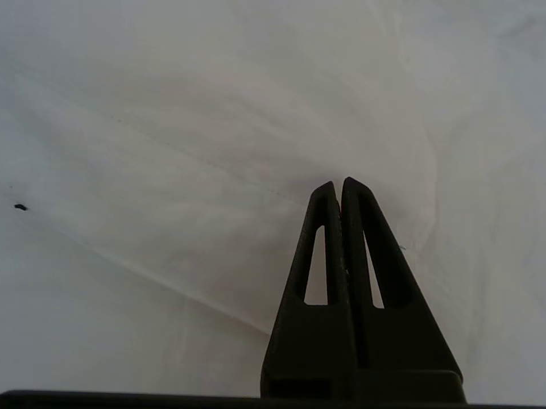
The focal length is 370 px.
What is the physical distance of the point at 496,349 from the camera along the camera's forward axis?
0.132m

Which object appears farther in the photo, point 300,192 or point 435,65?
point 435,65

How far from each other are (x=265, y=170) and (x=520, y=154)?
129 mm

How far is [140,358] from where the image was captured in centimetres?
12.9

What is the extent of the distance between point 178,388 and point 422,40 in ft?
0.680

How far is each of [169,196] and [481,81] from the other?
17.2 cm

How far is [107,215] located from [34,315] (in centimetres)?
4.1

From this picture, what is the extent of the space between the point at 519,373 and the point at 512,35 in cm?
19.0

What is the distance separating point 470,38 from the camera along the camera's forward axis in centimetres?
20.6

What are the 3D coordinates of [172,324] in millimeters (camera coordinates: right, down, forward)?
(-36, 42, 134)

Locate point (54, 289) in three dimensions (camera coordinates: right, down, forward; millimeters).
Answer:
(-77, 31, 138)

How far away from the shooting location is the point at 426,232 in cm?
15.2

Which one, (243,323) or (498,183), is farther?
(498,183)

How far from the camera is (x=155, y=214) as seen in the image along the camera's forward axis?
141 millimetres

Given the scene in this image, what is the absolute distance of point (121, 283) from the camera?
0.139 meters

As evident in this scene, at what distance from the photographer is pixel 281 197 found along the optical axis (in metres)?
0.145

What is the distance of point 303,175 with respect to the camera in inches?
5.70

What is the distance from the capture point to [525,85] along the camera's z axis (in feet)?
0.632

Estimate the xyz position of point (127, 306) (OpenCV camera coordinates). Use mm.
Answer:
(-52, 36, 136)

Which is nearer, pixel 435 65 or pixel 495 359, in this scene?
pixel 495 359

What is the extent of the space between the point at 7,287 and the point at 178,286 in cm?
5.9
